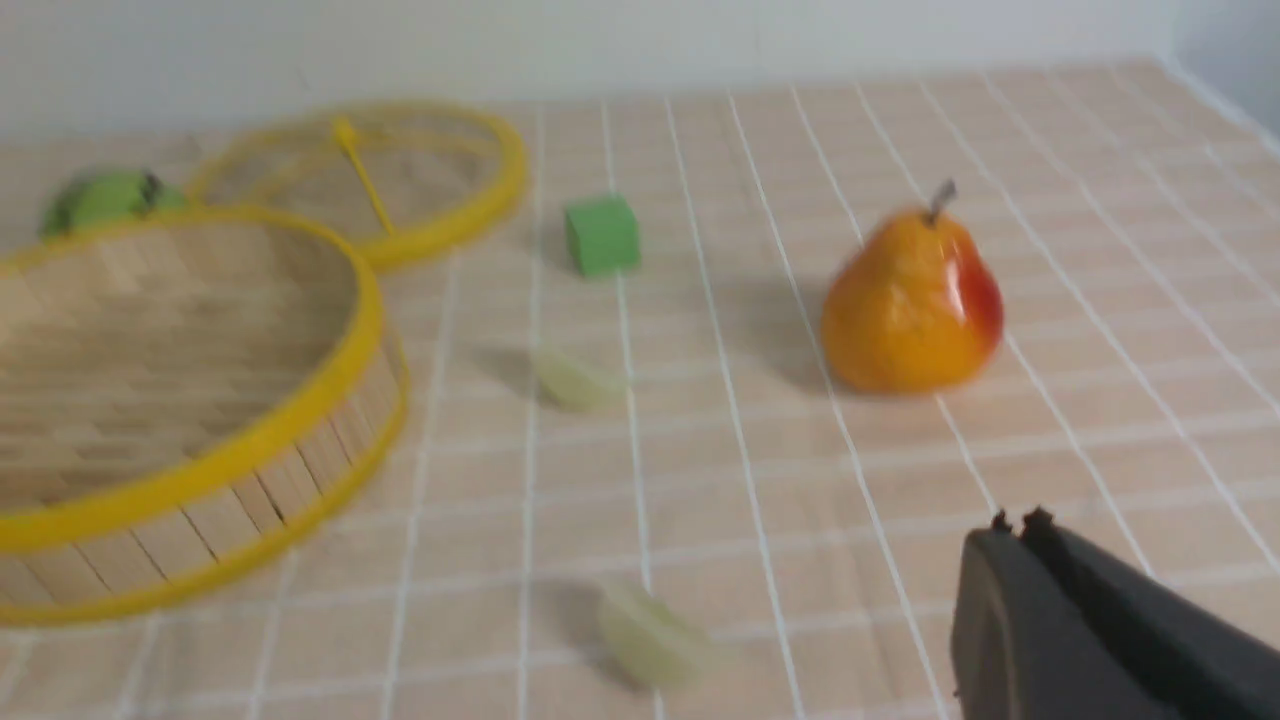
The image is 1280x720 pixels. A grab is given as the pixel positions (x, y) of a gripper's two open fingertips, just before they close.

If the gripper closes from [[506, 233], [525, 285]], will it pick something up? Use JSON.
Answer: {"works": false, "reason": "misses"}

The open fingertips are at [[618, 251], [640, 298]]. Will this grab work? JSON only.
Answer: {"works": false, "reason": "finger_hits_object"}

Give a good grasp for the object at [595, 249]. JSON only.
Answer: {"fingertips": [[551, 230], [658, 268]]}

